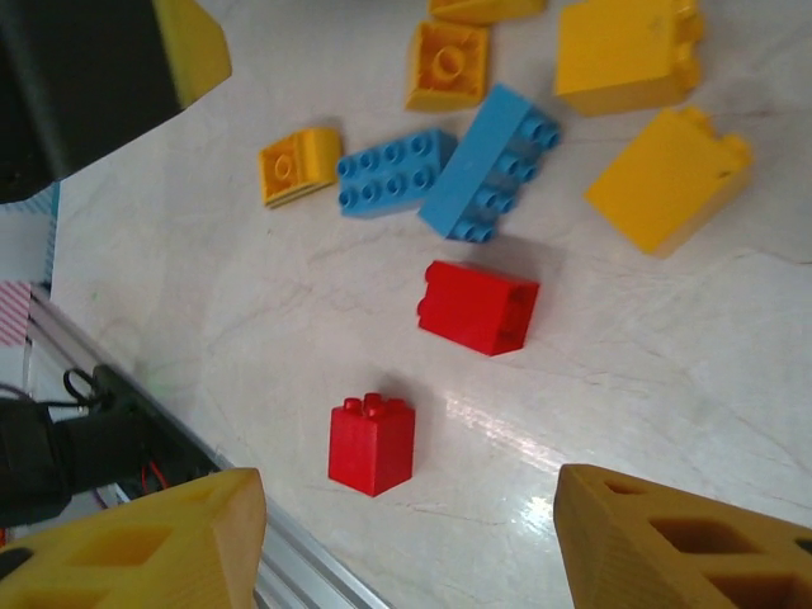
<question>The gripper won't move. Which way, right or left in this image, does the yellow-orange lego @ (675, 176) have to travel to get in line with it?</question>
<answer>Left.</answer>
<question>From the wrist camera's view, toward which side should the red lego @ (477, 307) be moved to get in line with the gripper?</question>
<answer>Left.</answer>
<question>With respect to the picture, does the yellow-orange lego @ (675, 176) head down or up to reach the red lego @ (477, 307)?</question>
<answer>Down.</answer>
